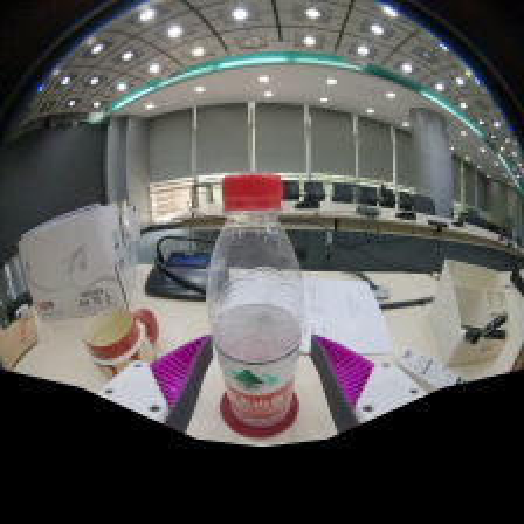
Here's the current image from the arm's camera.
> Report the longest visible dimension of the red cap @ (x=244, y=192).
2.9 centimeters
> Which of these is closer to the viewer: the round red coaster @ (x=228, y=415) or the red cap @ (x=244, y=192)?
the red cap
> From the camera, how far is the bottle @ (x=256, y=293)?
10.3 centimeters
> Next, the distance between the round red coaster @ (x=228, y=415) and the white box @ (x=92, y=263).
35.3 centimeters
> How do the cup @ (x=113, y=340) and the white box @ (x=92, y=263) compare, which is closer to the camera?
the cup
